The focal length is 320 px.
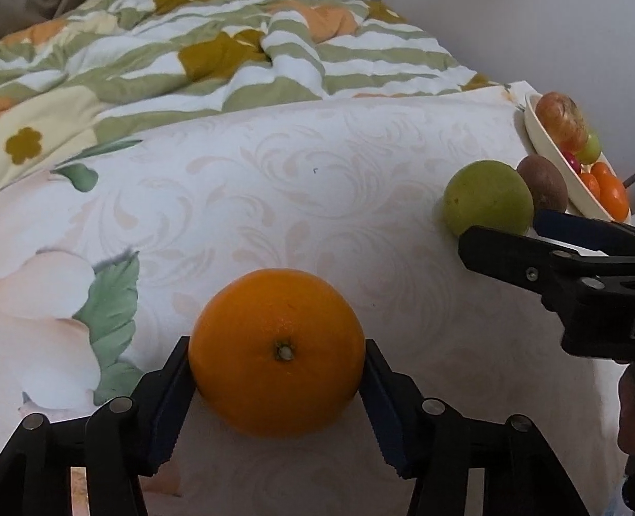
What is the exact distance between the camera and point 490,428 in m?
0.07

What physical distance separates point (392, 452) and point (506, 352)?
12.3cm

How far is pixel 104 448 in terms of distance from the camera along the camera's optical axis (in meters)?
0.05

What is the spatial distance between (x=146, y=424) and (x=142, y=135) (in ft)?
0.58

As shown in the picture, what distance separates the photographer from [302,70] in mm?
426

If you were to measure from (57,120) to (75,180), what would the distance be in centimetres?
38.1

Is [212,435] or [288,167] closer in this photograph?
[212,435]

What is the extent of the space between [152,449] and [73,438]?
2.4 cm

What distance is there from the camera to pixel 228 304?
89mm

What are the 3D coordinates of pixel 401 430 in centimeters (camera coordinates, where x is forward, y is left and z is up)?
(7.0, -2.2, -4.3)

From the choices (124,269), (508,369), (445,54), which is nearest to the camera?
(124,269)

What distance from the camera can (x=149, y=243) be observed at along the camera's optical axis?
0.14 meters

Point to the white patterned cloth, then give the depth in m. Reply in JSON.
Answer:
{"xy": [281, 194], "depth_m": 0.165}

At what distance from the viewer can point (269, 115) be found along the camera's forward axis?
19.3cm

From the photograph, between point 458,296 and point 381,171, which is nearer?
point 458,296

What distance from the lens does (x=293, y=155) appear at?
179 mm

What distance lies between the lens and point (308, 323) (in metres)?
0.09

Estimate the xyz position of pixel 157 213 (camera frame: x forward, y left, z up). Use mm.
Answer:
(143, 79, 22)

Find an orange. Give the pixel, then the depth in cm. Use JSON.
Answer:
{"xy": [278, 352], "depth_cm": 8.2}
